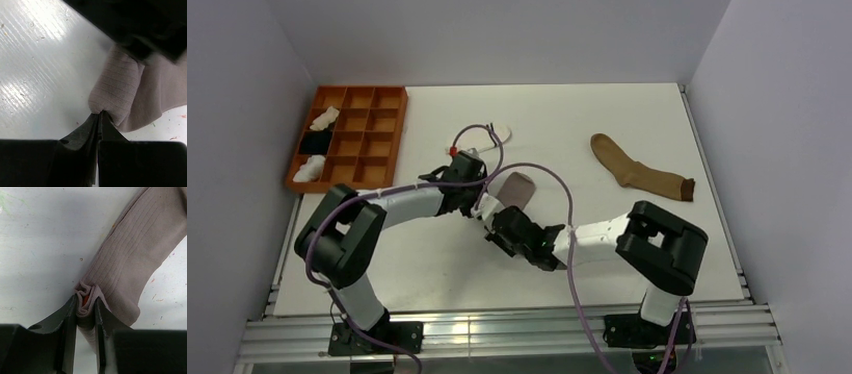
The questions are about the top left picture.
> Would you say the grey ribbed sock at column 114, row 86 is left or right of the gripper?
right
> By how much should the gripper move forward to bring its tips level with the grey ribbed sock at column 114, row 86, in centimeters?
1.1
